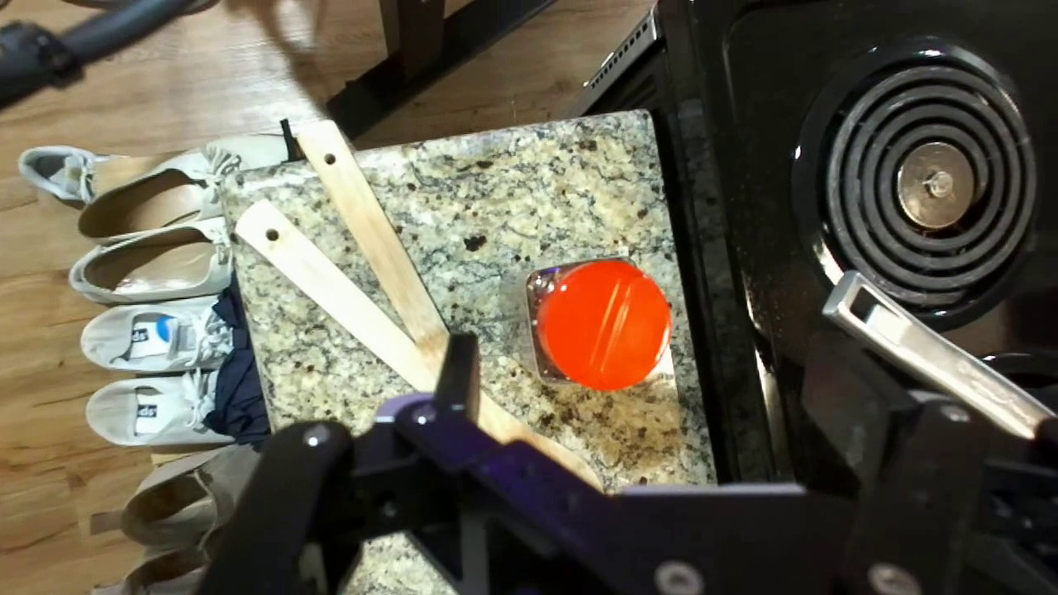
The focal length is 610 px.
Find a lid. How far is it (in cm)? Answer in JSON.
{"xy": [603, 326], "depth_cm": 25.4}
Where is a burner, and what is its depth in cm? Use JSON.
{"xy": [937, 183], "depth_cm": 37.3}
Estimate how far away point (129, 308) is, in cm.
72.2
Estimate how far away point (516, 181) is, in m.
0.395
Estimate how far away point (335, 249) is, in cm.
37.8
